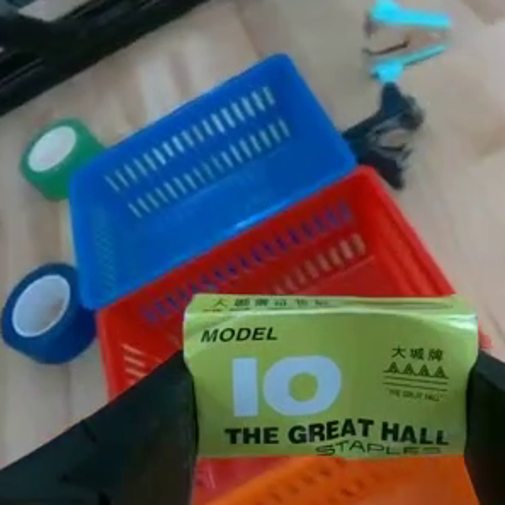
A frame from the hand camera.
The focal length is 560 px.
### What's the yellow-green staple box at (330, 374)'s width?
2.8 centimeters

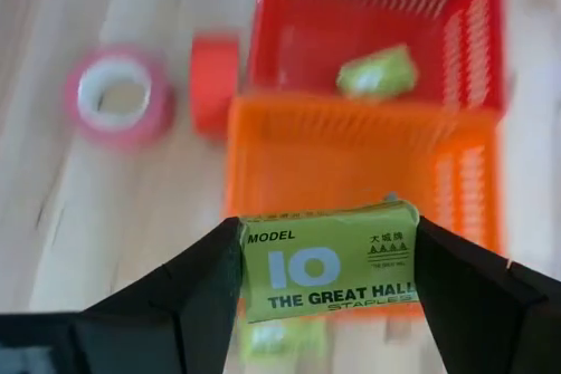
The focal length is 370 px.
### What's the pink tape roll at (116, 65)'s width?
6.4 centimeters

